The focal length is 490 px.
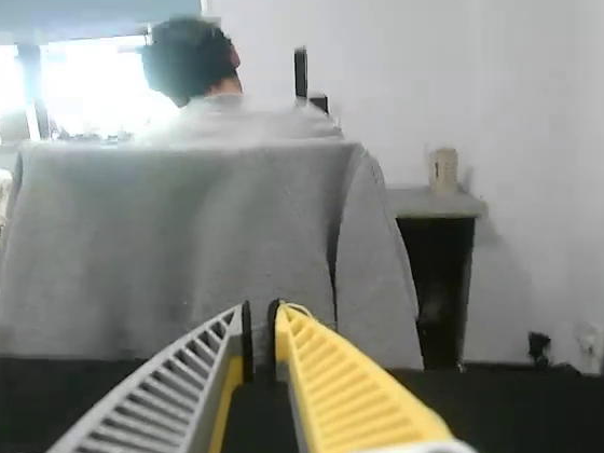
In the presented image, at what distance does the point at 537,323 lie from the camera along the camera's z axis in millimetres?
2310

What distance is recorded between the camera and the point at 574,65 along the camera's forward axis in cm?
182.6

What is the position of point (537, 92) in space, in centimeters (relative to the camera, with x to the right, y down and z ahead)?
(93.7, -53.5, 201.5)

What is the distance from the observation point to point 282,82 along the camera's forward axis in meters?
2.42

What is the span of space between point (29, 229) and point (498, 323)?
2288 millimetres

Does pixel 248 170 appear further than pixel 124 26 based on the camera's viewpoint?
No

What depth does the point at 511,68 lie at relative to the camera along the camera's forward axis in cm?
213.5

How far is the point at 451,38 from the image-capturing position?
2.30 m

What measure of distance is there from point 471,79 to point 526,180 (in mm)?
541

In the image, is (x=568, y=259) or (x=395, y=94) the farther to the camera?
(x=395, y=94)

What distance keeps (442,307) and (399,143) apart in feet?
2.75

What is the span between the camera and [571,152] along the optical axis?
1.91 m

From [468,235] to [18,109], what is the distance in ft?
8.42

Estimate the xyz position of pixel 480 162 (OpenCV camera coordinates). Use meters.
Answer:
(0.858, -0.309, 2.420)

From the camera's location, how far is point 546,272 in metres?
2.19

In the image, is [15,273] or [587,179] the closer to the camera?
[15,273]

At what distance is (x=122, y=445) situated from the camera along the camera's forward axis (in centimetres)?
7.8

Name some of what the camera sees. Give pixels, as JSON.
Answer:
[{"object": "grey covered chair", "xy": [172, 246]}]
